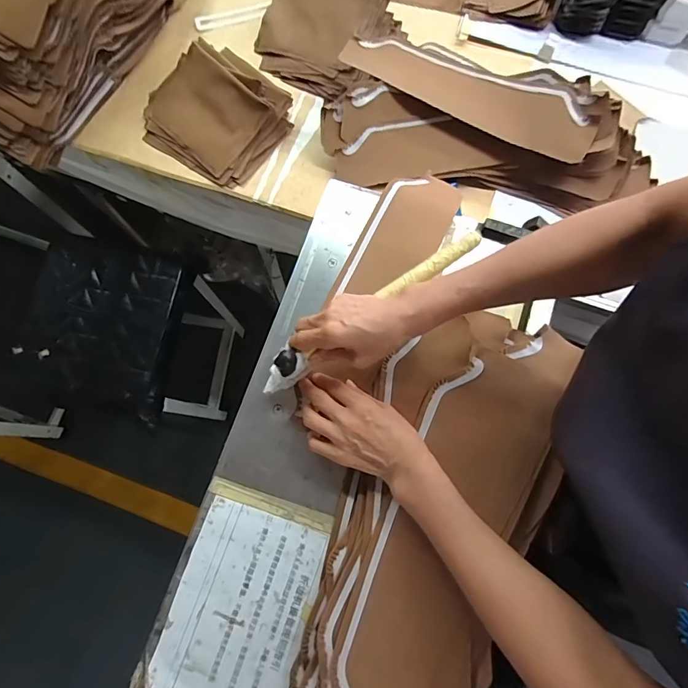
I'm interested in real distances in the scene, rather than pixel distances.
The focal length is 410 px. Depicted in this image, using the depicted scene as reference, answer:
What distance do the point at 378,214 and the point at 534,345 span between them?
0.25 metres

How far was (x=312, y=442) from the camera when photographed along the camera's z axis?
1.436 feet

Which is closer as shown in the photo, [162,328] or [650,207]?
[650,207]

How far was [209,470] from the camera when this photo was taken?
1327 millimetres

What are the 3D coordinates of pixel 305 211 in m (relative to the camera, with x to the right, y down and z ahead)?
(-0.065, -0.221, 0.691)

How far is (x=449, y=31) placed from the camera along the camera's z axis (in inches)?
31.28

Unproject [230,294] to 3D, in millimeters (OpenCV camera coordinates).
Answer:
(-378, -165, 1359)

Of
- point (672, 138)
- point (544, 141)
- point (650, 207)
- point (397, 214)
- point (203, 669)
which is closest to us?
point (650, 207)

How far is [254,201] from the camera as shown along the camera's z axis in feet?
2.27

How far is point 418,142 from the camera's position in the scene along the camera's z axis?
69.0cm

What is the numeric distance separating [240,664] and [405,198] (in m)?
0.58

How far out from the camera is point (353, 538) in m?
0.43

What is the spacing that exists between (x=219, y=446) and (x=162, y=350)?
621 millimetres

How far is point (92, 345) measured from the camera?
0.81m

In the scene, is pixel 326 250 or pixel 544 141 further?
pixel 544 141

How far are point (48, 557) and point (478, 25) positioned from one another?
1979mm

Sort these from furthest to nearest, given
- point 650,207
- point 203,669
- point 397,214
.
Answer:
1. point 397,214
2. point 203,669
3. point 650,207

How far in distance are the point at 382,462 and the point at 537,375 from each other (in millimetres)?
206

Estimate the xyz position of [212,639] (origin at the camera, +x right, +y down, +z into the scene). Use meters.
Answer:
(-0.137, 0.306, 0.418)

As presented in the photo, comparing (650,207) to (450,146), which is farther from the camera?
(450,146)

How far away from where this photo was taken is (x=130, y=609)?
1.45 metres

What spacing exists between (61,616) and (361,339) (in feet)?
5.48

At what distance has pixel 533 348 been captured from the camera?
0.48 meters
